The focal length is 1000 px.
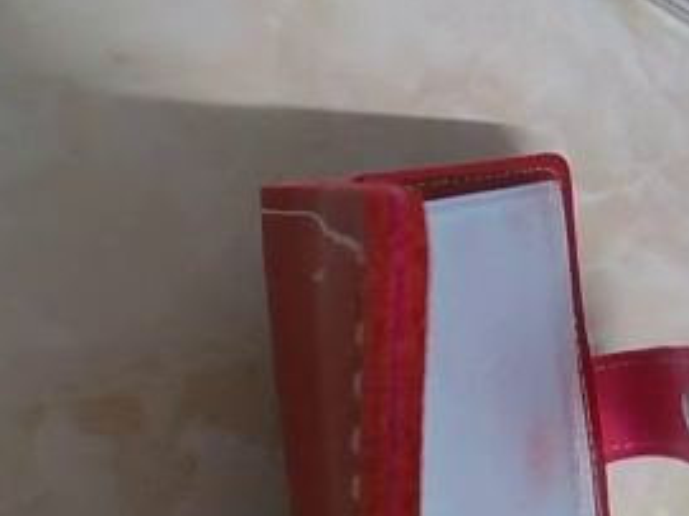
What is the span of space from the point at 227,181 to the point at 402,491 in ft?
0.342

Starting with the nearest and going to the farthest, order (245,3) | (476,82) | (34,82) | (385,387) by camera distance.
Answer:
(385,387) < (34,82) < (245,3) < (476,82)

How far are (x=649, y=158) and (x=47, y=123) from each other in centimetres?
13.2

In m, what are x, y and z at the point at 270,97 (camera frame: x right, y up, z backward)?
(-0.012, 0.027, -0.168)

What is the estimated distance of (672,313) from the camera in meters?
0.216

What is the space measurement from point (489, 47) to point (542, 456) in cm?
8.1

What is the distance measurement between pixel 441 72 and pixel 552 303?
5.0cm

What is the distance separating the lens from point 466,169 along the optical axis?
0.168m

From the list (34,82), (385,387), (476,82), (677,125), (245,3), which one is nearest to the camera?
(385,387)

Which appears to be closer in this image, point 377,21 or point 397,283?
point 397,283

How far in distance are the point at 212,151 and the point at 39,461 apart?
5.5 centimetres

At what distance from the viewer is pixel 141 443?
14.8cm

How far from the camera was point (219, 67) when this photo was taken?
0.537 ft

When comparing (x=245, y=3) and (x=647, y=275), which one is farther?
(x=647, y=275)

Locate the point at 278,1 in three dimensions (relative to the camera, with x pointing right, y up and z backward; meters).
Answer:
(-0.011, 0.044, -0.172)

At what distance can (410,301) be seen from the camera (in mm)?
64

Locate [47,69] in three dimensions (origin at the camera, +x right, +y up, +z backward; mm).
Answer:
(-44, 28, -148)

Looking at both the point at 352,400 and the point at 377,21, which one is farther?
the point at 377,21

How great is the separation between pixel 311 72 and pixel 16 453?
0.260 feet

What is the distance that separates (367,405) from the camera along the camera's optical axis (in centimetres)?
6.4

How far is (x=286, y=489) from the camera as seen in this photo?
16.0 centimetres

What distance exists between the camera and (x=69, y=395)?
0.144 m

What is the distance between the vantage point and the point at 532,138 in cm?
20.0
